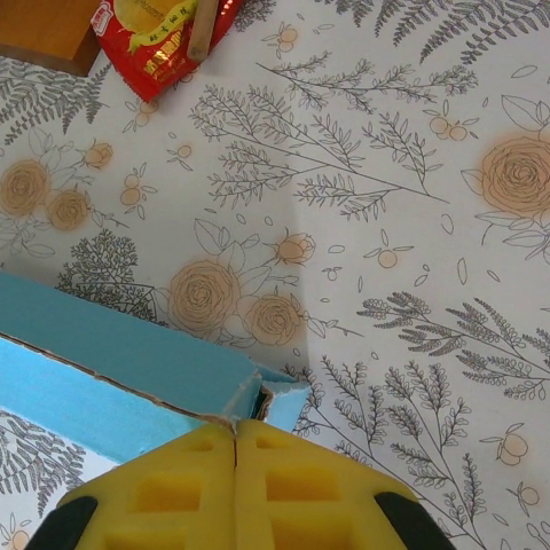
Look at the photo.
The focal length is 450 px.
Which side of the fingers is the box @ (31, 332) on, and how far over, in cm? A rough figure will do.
Roughly 5cm to the left.
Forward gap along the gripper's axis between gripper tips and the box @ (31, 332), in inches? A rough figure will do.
Approx. 1in.
